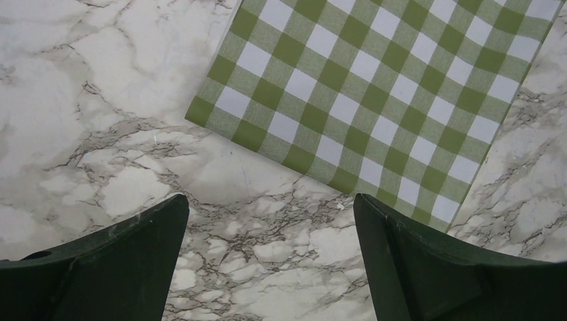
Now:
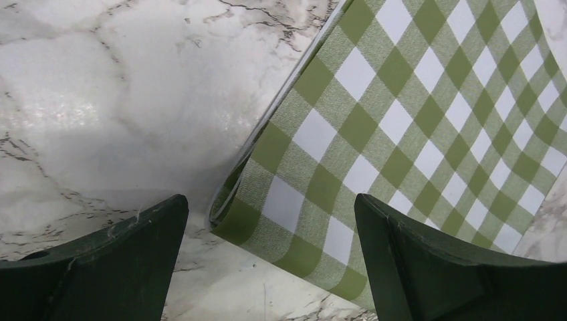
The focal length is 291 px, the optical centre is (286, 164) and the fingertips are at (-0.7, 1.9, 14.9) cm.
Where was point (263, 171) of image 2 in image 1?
[216, 83]
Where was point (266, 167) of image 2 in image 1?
[218, 81]
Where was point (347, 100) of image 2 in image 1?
[273, 32]
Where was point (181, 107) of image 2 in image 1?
[164, 55]
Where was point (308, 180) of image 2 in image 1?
[253, 88]
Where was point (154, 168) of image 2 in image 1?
[156, 92]
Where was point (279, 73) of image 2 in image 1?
[219, 24]
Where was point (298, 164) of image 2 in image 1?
[244, 79]
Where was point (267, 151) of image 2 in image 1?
[219, 71]
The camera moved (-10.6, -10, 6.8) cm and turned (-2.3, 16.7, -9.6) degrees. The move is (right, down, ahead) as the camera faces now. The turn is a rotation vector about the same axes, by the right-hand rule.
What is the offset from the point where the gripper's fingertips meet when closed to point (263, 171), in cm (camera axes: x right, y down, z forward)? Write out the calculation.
In image 1: (216, 83)
Lens distortion: small
Without the rotation = (216, 83) rotated by (2.3, -16.7, 9.6) degrees = (134, 40)
Disparity in y = 40 - 171 = -131 px
Pixels from centre = 40 - 164 = -124 px
Depth = (focal length · move down - pixels from centre · move ahead) / disparity = (291 · (-10) - (-124) · 6.8) / (-131) = (-2910 - (-843.2)) / (-131) = -2066.8 / (-131) = 15.8 cm
Right of the camera = (x - centre x) · depth / focal length = (263 - 286) · 15.8 / 291 = -1.2 cm
Down from the camera = (y - centre y) · depth / focal length = (171 - 164) · 15.8 / 291 = 0.4 cm
From the fingertips = (right, down, depth) - fingertips = (-1.2, 0.4, 15.8) - (-0.7, 1.9, 14.9) = (-0.5, -1.5, 0.9) cm
Between the fingers? no
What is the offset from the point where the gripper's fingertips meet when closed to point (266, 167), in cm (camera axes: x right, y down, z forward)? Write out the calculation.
In image 1: (218, 81)
Lens distortion: small
Without the rotation = (218, 81) rotated by (2.3, -16.7, 9.6) degrees = (137, 39)
Disparity in x = 137 - 266 = -129 px
Pixels from centre = 137 - 286 = -149 px
Depth = (focal length · move right - pixels from centre · move ahead) / disparity = (291 · (-10.6) - (-149) · 6.8) / (-129) = (-3084.6 - (-1013.2)) / (-129) = -2071.4 / (-129) = 16.1 cm
Right of the camera = (x - centre x) · depth / focal length = (266 - 286) · 16.1 / 291 = -1.1 cm
Down from the camera = (y - centre y) · depth / focal length = (167 - 164) · 16.1 / 291 = 0.2 cm
From the fingertips = (right, down, depth) - fingertips = (-1.1, 0.2, 16.1) - (-0.7, 1.9, 14.9) = (-0.4, -1.7, 1.2) cm
Between the fingers? no
